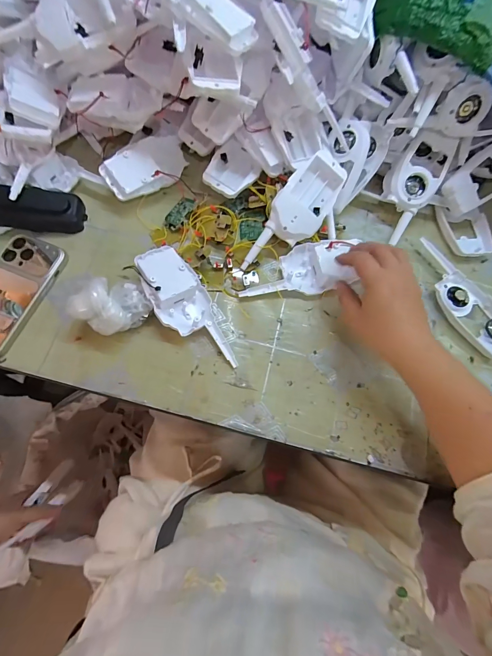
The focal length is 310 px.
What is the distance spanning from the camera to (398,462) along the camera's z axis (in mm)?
322

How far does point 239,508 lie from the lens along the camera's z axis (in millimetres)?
362

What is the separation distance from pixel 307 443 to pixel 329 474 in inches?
6.41

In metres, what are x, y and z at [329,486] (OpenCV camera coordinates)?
(0.119, 0.226, 0.436)

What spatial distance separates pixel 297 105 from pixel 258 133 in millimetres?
54

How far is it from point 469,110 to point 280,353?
0.358 meters

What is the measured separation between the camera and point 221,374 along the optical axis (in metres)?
0.346

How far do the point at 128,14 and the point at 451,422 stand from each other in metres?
0.511

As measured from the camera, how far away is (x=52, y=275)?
37.1 cm

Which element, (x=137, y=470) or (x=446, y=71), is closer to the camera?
(x=446, y=71)

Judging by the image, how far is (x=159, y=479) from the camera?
42.0 cm

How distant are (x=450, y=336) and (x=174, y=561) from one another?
389 millimetres

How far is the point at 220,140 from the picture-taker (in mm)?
378

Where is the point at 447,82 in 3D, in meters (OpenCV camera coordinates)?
(0.224, -0.272, 0.339)

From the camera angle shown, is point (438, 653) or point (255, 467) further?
point (255, 467)

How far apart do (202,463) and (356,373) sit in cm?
24.2

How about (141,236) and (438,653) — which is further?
(141,236)

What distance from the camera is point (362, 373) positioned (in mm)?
355

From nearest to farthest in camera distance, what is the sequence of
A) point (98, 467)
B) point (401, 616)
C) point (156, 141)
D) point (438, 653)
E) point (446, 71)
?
point (438, 653) < point (401, 616) < point (446, 71) < point (156, 141) < point (98, 467)

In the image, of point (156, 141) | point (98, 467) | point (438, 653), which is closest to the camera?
point (438, 653)

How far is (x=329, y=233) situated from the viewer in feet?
1.299

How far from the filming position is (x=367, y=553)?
1.215ft

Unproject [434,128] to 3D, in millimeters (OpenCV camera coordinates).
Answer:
(231, -245, 374)
